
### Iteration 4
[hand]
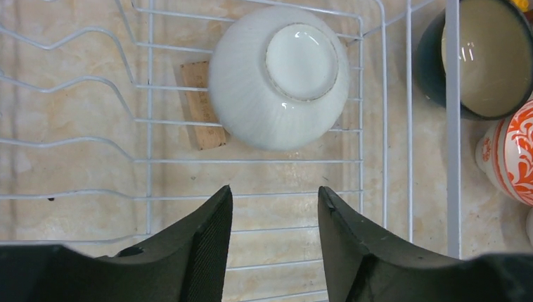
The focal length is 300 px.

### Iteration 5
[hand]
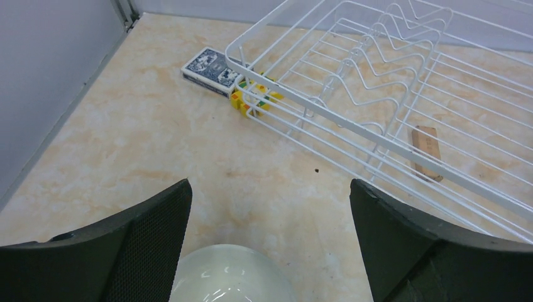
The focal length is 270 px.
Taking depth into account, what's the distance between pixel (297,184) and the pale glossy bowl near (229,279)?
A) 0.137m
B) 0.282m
A)
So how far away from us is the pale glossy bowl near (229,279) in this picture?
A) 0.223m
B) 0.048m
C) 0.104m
A)
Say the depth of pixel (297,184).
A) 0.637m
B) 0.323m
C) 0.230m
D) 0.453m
B)
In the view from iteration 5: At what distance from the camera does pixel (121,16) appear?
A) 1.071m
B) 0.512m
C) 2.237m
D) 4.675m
B)
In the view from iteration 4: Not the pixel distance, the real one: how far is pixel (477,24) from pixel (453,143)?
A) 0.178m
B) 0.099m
A)
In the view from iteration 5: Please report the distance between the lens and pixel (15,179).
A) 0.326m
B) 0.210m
A)
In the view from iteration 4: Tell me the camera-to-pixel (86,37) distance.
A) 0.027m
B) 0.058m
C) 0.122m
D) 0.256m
D)
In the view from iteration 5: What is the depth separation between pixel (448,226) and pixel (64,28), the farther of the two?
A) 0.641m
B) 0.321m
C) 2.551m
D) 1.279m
B)
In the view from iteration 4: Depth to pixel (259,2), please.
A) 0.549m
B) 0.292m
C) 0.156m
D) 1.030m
B)
